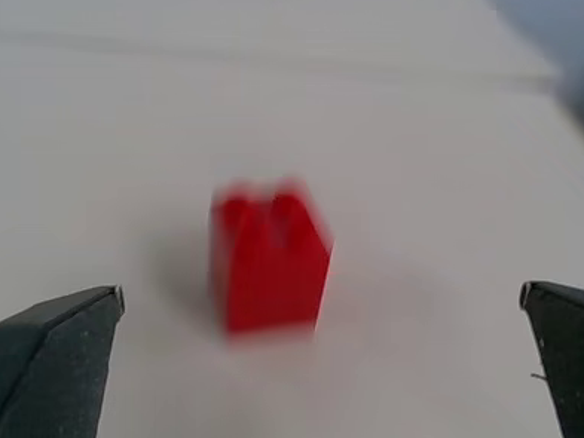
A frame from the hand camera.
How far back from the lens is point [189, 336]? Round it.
That's 19 cm.
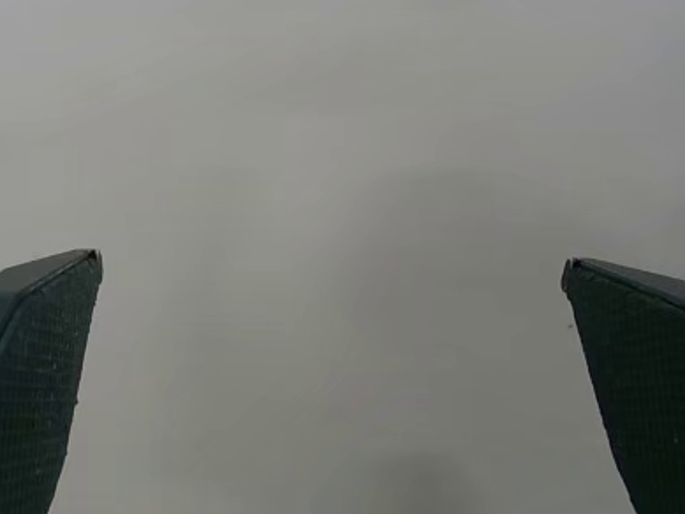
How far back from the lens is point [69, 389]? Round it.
That's 9 cm.
